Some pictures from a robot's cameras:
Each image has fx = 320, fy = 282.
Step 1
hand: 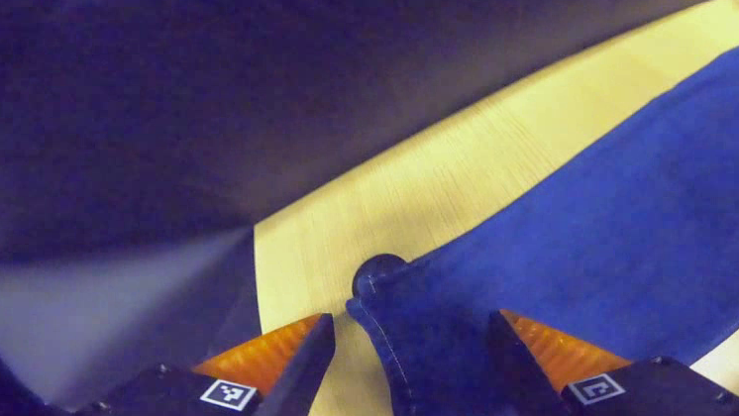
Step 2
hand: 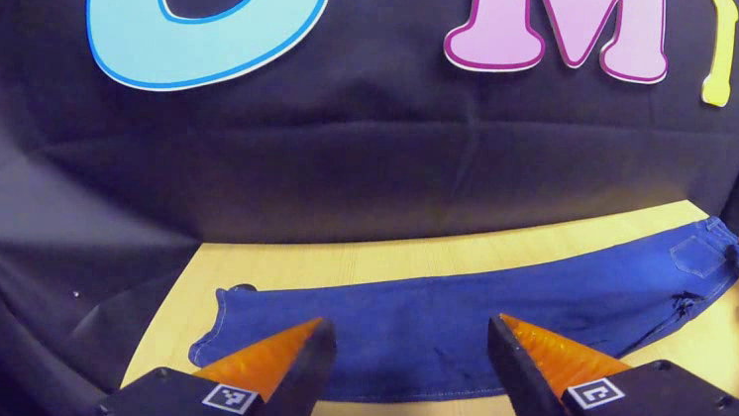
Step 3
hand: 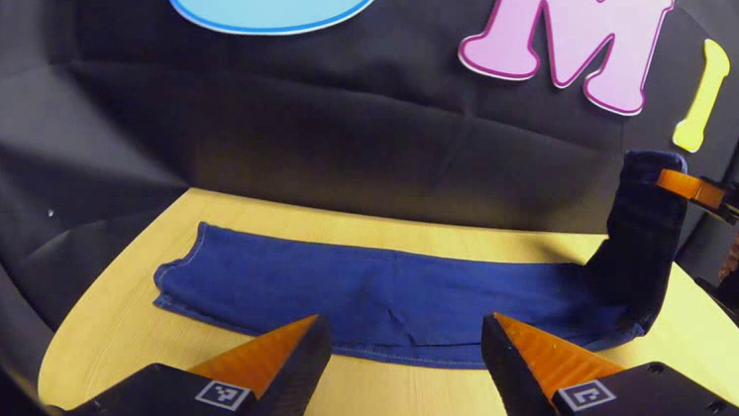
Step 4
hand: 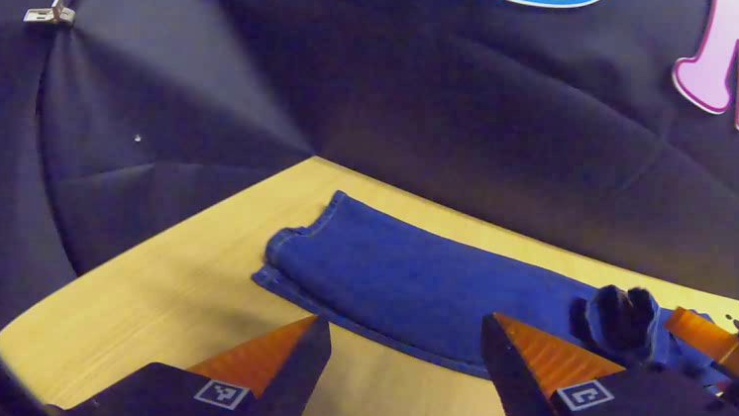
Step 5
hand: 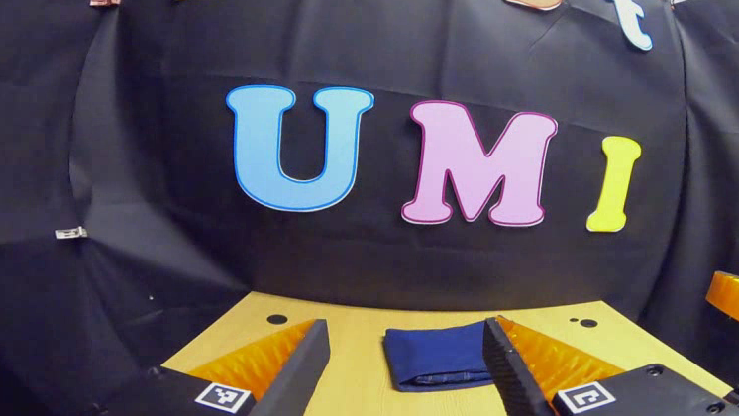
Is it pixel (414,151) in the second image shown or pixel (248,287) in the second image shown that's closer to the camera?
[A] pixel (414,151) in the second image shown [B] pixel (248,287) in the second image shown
[A]
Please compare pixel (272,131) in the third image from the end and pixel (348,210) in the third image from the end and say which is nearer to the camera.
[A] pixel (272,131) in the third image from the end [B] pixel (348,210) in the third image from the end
[A]
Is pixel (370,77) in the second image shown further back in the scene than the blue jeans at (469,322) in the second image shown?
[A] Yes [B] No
[B]
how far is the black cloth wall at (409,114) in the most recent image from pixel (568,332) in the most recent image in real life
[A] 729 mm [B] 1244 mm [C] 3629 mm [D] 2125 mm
[A]
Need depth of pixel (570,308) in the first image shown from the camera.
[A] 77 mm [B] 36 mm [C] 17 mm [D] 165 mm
[D]
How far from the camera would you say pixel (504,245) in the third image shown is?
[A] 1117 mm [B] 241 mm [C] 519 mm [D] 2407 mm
[C]
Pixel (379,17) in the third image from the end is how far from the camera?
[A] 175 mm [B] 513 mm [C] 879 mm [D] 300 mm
[D]
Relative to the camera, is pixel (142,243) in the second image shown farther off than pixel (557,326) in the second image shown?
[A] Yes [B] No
[A]
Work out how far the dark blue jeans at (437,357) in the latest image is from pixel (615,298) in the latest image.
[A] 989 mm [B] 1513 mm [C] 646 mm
[C]
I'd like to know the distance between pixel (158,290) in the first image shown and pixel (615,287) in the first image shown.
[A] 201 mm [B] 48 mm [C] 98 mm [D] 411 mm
[D]
